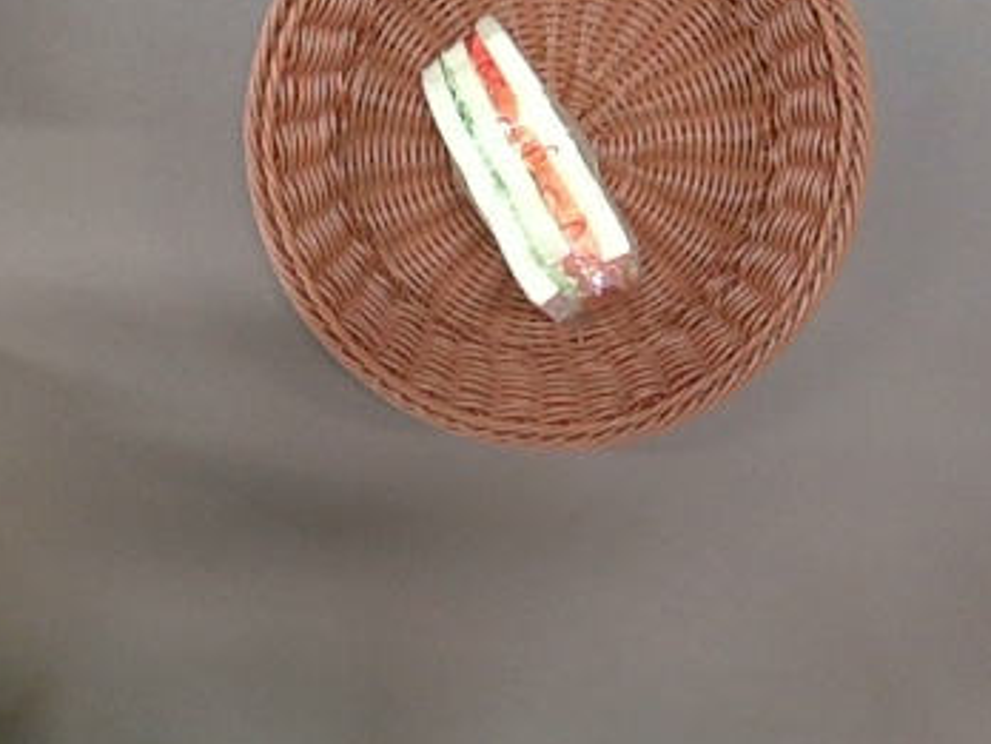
If a gripper carried one of them right in front of its camera, which would leave more of the scene visible, the sandwich or the basket seen at (360, 266)? The sandwich.
When grasped by the same hand, would the basket seen at (360, 266) stick out less far from the fingers than the sandwich? No.
